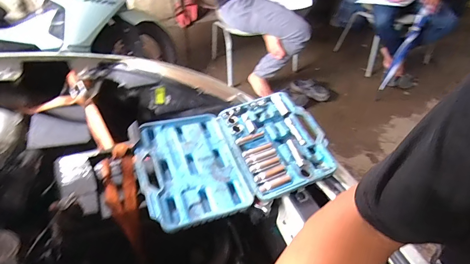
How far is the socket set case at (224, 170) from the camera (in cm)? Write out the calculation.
Endpoints: (139, 187), (323, 130)
Physical span ≈ 40.5 cm
Span in the image = √((323 − 139)² + (187 − 130)²) = 193 px
Focal length ≈ 300 px
Depth = focal length × physical span ÷ span in the image = 300 × 40.5 ÷ 193 = 63.0 cm
